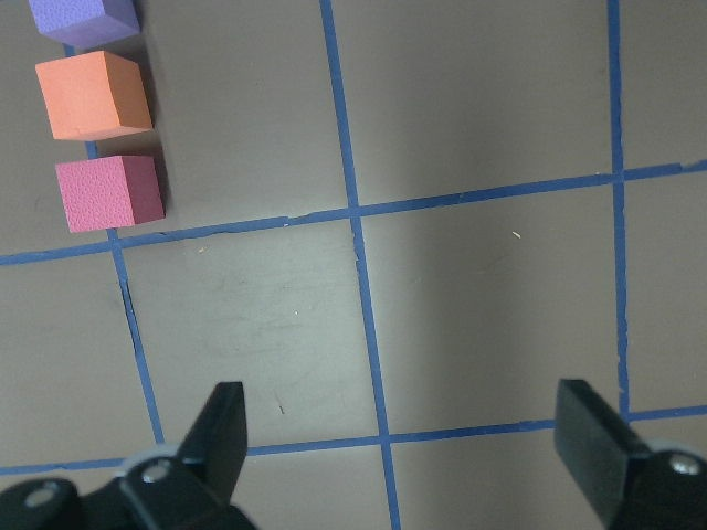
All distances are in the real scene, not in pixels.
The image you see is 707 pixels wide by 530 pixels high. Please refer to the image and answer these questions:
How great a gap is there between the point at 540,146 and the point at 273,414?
14.61 inches

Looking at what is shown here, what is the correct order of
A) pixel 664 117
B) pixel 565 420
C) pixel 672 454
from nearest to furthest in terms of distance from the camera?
1. pixel 672 454
2. pixel 565 420
3. pixel 664 117

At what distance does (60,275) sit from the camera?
52.0 centimetres

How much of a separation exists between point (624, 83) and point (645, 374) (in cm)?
27.4

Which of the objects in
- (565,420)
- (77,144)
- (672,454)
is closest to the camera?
(672,454)

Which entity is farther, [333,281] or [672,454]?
[333,281]

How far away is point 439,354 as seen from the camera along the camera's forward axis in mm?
511

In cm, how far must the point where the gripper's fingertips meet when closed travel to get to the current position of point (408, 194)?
33.7

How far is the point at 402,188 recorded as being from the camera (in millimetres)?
478

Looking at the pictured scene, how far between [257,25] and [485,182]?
0.809 ft

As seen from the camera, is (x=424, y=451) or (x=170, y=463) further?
(x=424, y=451)

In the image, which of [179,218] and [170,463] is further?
[179,218]

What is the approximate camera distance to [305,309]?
510mm

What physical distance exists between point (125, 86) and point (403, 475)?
45.9cm

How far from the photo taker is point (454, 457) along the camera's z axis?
1.749ft

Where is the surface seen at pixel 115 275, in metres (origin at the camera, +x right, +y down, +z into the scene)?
(-0.247, 0.012, 0.516)

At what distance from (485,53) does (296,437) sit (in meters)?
0.416

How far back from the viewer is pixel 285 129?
47.4cm

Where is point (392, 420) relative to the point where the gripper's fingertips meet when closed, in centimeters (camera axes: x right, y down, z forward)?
(1.9, 12.2, 37.0)

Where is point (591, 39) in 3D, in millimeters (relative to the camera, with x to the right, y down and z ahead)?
(196, -192, 440)

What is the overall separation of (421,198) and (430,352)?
6.01 inches

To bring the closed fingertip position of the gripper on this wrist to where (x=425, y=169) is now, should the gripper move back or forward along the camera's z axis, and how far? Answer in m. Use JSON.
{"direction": "forward", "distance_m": 0.314}

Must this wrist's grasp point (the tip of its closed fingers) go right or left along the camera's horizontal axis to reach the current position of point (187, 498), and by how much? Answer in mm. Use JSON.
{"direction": "left", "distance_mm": 42}

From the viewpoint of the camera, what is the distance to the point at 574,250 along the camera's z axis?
1.572 ft

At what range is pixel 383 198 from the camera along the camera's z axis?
1.579 ft

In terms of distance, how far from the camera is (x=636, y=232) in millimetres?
472

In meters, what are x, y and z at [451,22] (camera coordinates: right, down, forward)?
(0.076, -0.208, 0.445)
